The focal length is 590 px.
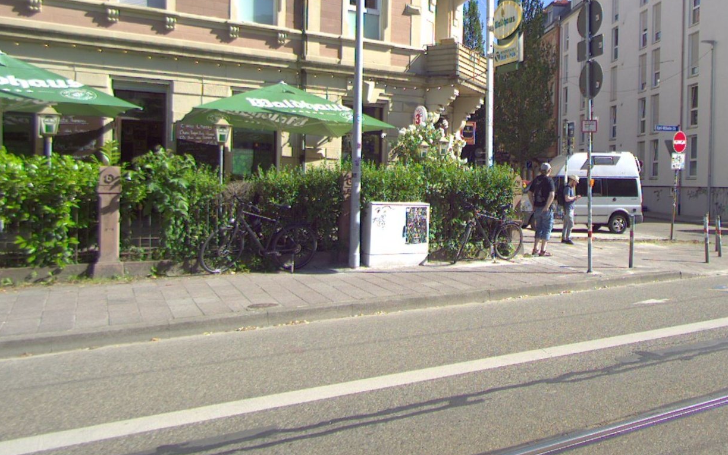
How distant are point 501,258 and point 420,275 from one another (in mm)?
2437

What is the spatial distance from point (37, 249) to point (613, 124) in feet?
125

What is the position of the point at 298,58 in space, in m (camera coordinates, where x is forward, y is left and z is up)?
(15.07, 1.65, 4.16)

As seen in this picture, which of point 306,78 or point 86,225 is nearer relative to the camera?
point 86,225

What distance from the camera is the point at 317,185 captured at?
9589 mm

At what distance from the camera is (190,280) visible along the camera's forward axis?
843 cm

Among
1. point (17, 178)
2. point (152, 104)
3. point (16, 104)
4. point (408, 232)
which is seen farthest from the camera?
point (152, 104)

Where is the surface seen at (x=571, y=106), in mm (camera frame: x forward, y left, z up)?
(46438, -17210, 9601)

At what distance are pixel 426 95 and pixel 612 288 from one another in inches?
392

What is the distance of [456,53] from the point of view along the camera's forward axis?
1642 centimetres

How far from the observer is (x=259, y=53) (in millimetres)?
14737

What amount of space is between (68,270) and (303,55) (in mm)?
8731

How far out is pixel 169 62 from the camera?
14.2 m

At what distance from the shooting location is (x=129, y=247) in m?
8.98

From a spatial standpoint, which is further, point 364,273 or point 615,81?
point 615,81

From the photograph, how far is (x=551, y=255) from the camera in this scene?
1070 centimetres

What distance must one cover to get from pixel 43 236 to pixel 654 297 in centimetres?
813

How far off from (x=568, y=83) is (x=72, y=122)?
42.0m

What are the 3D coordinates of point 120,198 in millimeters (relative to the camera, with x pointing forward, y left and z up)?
(8581, 3321, 406)

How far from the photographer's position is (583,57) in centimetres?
906

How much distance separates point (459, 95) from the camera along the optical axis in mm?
18442

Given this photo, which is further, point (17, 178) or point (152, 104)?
point (152, 104)

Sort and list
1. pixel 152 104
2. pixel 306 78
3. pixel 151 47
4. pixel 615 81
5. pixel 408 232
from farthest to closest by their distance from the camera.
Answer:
pixel 615 81, pixel 152 104, pixel 306 78, pixel 151 47, pixel 408 232
